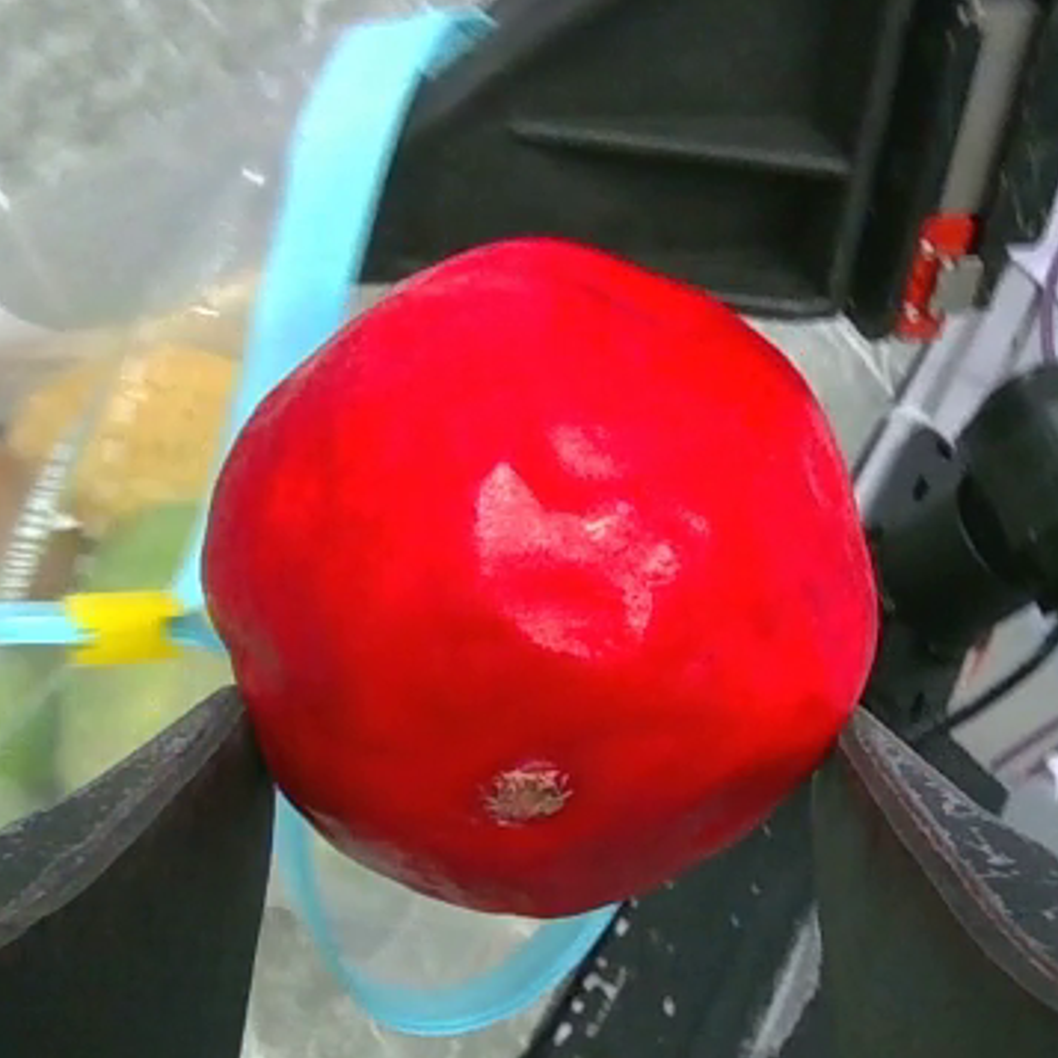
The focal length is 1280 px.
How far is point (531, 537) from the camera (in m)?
0.11
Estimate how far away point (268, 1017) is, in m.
0.36
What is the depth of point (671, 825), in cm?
12.3
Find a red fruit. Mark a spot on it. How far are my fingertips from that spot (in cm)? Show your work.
Where the fingertips would meet: at (554, 728), depth ≈ 14.9 cm
Red fruit: at (534, 567), depth ≈ 11.1 cm
Ahead = object depth - fingertip depth = 11.1 - 14.9 = -3.8 cm
Right of the fingertips ≈ 0.0 cm
Down from the fingertips ≈ -1.8 cm
Distance = √(ahead² + right² + down²) = √((-3.8)² + 0.0² + (-1.8)²) = 4.2 cm
